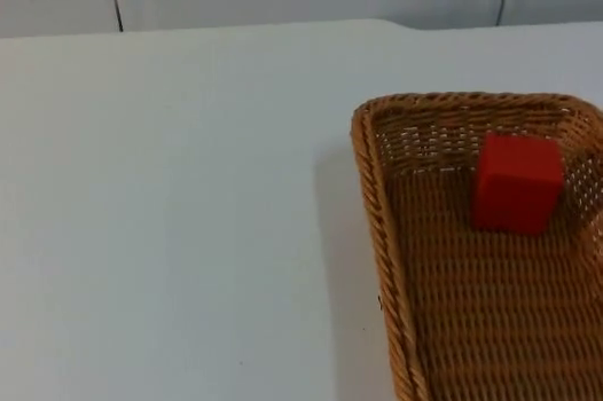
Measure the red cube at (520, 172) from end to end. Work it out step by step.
Physical size ≈ 6.7 cm
Endpoints: (513, 231), (525, 136)
Apparent size = √((525 − 513)² + (231 − 136)²) = 96 px
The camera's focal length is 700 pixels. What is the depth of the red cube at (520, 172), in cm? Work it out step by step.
Depth = focal length × physical size ÷ apparent size = 700 × 6.7 ÷ 96 = 48.9 cm
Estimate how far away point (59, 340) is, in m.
0.481
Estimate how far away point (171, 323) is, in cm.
48.8
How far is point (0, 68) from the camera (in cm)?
69.8
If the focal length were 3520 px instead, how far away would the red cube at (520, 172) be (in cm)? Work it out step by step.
Depth = focal length × physical size ÷ apparent size = 3520 × 6.7 ÷ 96 = 245.7 cm
